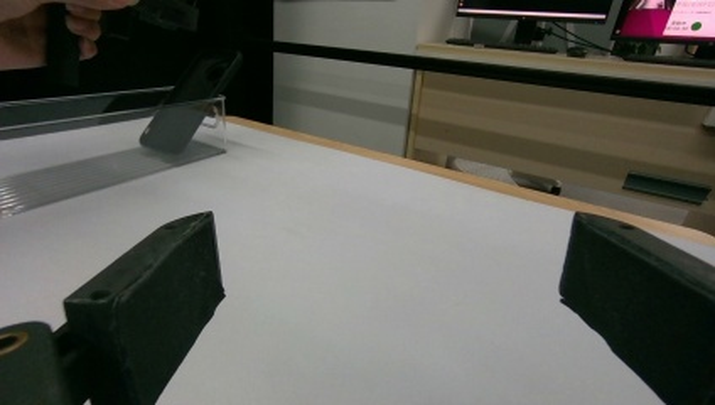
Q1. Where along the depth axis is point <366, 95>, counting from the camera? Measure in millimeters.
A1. 1603 mm

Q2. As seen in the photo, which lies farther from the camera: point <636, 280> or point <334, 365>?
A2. point <334, 365>

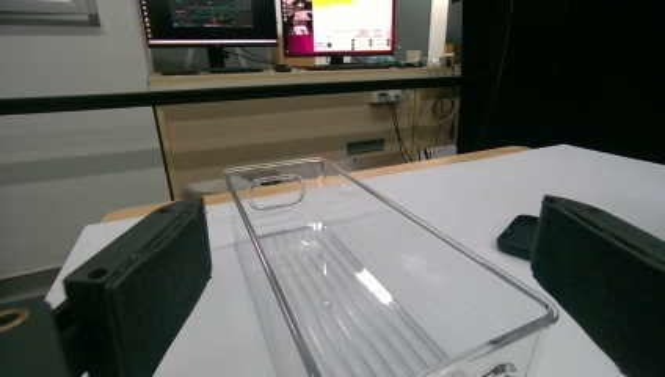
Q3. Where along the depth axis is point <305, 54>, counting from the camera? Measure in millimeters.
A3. 1808 mm

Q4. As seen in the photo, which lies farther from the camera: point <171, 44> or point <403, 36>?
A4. point <403, 36>

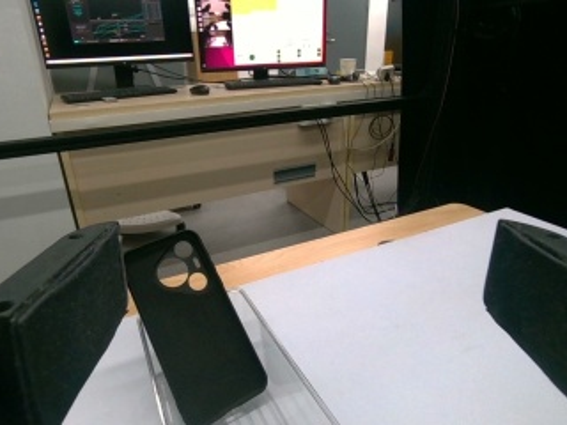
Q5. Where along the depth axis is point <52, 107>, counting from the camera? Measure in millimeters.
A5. 1276 mm

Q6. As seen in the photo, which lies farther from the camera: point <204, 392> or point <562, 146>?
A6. point <562, 146>

